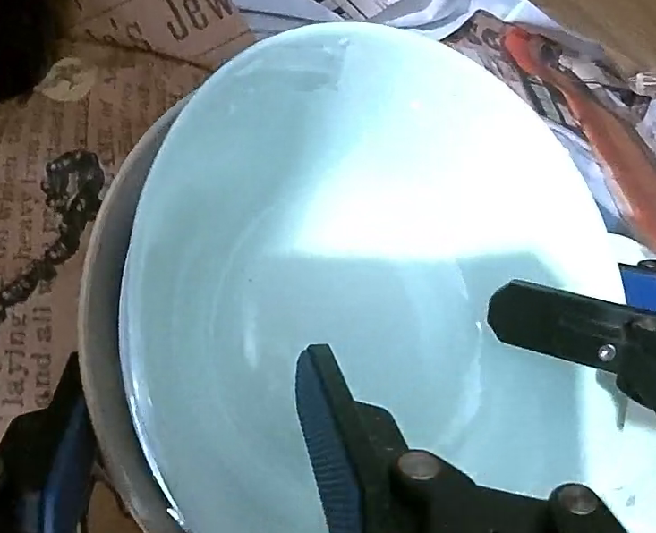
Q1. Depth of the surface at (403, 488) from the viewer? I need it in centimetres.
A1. Approximately 8.0 centimetres.

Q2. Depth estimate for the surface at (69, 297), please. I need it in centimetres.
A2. Looks like 16.5 centimetres.

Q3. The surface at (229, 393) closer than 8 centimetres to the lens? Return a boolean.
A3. false

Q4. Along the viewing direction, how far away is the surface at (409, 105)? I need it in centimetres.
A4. The camera is 15.5 centimetres from the surface at (409, 105).

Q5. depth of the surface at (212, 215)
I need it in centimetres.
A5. Around 13.4 centimetres.

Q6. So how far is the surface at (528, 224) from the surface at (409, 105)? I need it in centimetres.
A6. Looks like 5.4 centimetres.

